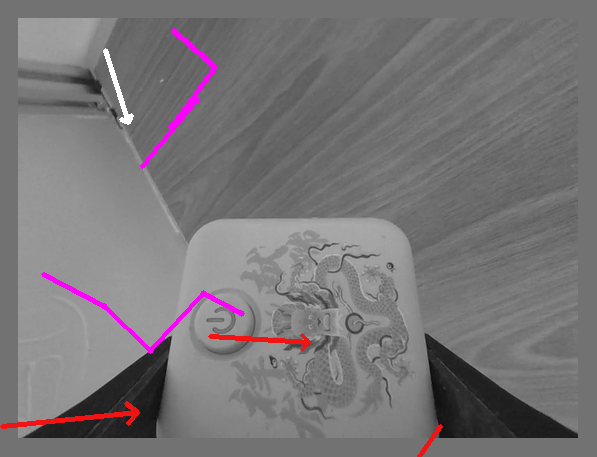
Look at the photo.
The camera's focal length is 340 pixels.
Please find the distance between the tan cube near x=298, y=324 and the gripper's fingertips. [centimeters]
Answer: 2.7
